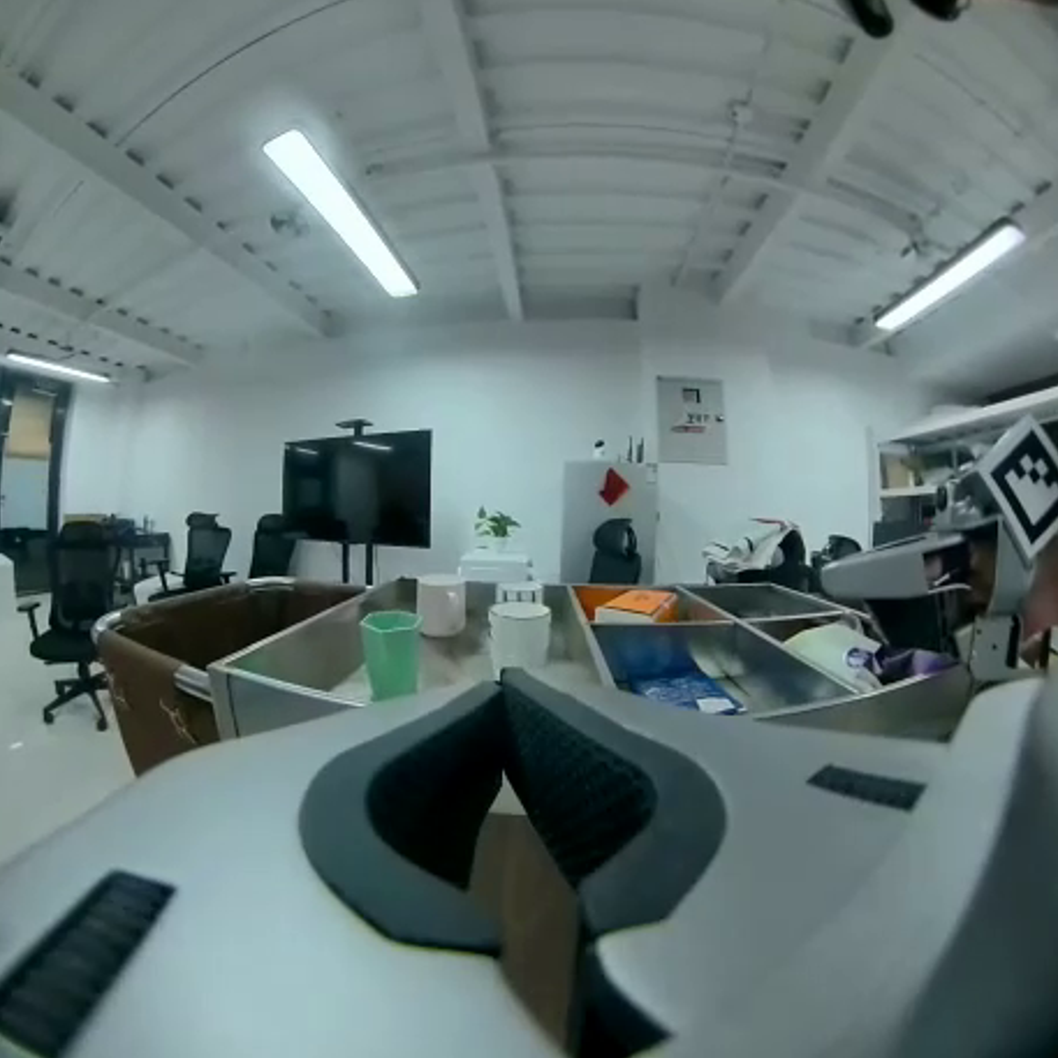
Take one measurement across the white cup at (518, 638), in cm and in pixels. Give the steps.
True span: about 6.9 cm
Endpoints: (491, 638), (549, 638)
Span in pixels = 549 - 491 = 58 px
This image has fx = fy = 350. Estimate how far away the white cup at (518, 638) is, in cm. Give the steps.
Depth = focal length * true span / span in pixels = 350 * 6.9 / 58 = 41.6 cm
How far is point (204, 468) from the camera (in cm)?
280.3
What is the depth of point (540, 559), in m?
2.308
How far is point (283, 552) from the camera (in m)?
2.464
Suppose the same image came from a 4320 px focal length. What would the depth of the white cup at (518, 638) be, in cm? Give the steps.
Depth = focal length * true span / span in pixels = 4320 * 6.9 / 58 = 513.9 cm
